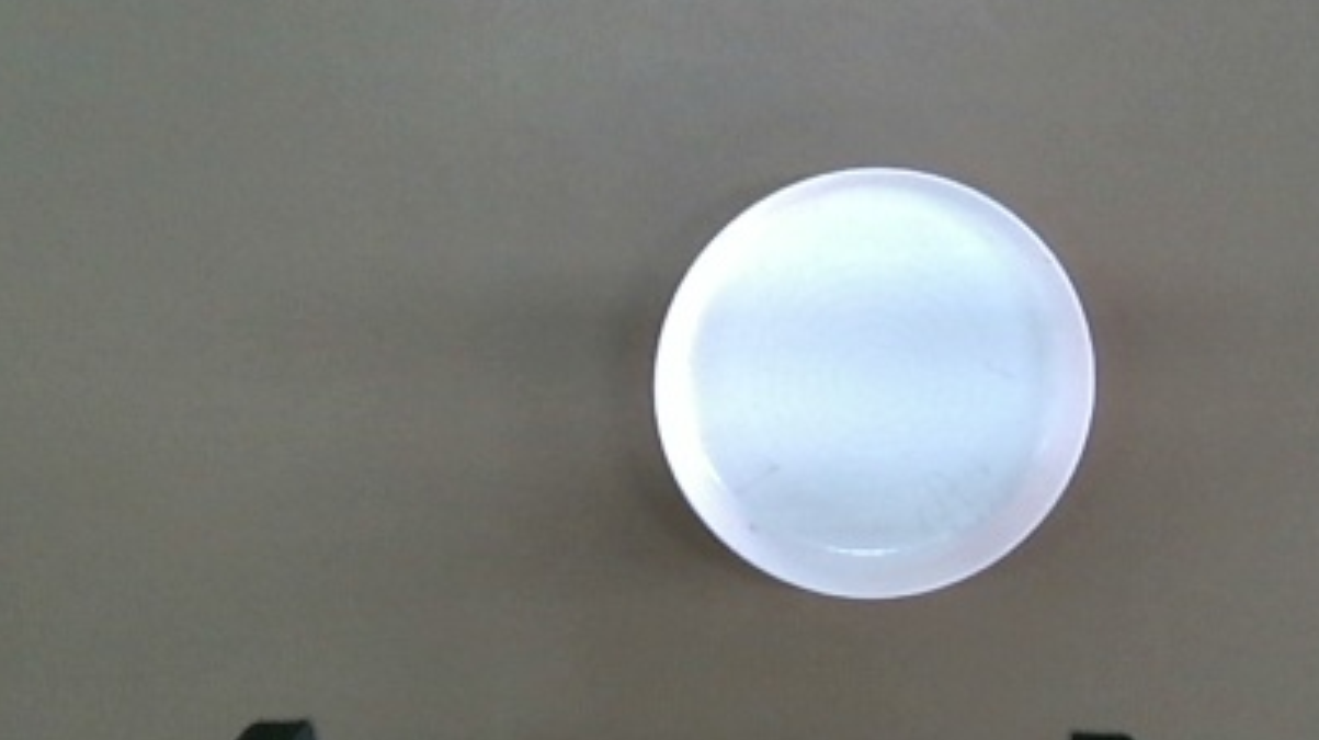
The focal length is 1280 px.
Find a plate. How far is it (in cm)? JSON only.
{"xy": [879, 350], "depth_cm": 54.5}
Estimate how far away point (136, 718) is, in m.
0.57
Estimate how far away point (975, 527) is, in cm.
55.4
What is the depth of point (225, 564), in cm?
55.9
